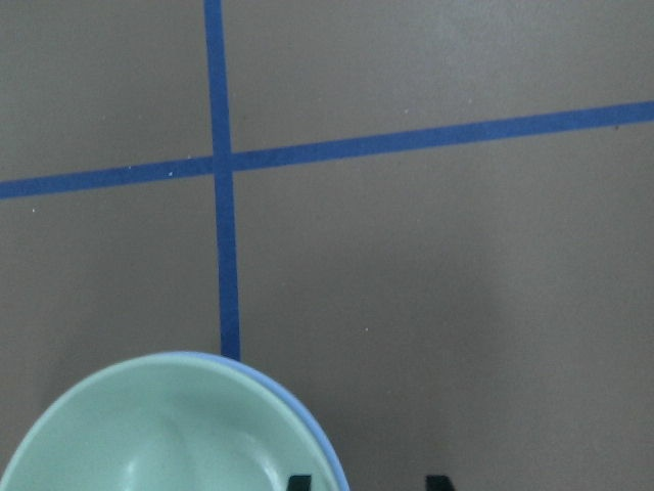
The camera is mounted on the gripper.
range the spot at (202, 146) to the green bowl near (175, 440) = 6 in
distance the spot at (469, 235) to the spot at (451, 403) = 3 in
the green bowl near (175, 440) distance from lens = 9 in
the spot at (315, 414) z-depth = 9 in
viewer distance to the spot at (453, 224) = 10 in
